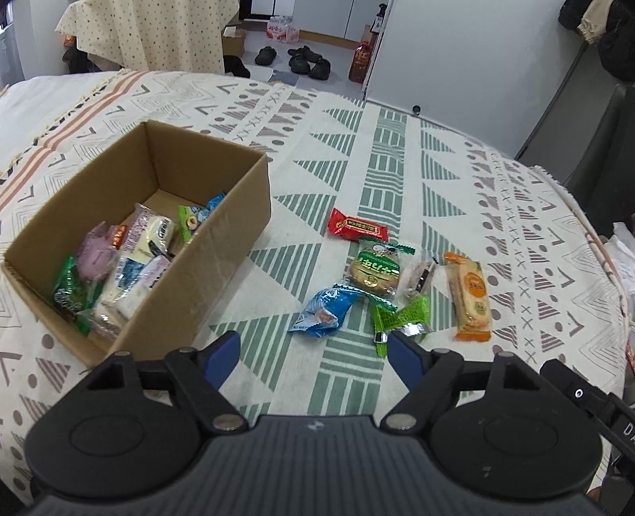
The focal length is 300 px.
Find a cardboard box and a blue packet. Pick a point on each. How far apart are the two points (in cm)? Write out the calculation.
Cardboard box: at (162, 167), depth ≈ 27.1 cm
Blue packet: at (322, 316), depth ≈ 22.6 cm
Offset across the image ≈ 22.0 cm
Depth offset = 27.1 − 22.6 = 4.5 cm
Distance = √(offset across the image² + depth offset²) = √(22.0² + 4.5²) = 22.5 cm
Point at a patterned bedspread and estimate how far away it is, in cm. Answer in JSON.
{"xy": [441, 190], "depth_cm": 38.7}
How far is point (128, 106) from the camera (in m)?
0.42
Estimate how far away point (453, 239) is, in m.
0.34
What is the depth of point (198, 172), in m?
0.26
